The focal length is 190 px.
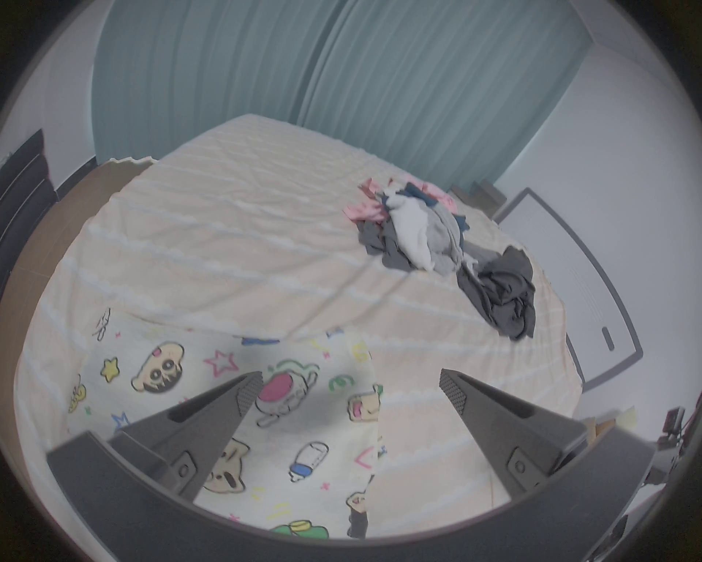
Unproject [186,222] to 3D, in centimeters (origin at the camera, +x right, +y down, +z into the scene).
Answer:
(-26.4, -9.4, 23.7)

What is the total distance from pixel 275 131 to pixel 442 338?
3.024 ft

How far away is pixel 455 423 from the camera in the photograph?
21.9 centimetres

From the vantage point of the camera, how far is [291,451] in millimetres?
111

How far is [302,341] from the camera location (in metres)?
0.173

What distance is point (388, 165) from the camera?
0.909 meters

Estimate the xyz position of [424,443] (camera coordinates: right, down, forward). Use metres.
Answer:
(0.094, 0.210, 0.188)

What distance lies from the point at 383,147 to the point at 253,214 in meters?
1.229

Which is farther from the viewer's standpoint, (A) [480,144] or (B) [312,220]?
(A) [480,144]

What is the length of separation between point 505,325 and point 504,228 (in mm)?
1402

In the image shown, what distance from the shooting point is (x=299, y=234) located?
0.320 meters

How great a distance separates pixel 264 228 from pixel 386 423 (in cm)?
33.6

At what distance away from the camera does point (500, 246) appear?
906 mm

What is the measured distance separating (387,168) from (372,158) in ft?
0.344

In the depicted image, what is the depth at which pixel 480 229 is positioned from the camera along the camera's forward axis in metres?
0.947

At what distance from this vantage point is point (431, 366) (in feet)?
0.877

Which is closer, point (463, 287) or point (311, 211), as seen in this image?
point (311, 211)

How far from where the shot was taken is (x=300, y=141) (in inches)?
25.67

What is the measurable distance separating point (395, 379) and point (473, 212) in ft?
4.530

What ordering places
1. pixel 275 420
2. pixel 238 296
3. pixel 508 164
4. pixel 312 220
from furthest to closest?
pixel 508 164
pixel 312 220
pixel 238 296
pixel 275 420

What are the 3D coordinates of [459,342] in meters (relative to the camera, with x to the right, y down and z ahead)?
(0.210, 0.120, 0.327)

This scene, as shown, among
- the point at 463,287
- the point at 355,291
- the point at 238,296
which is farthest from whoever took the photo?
the point at 463,287

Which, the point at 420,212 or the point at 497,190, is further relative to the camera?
the point at 497,190
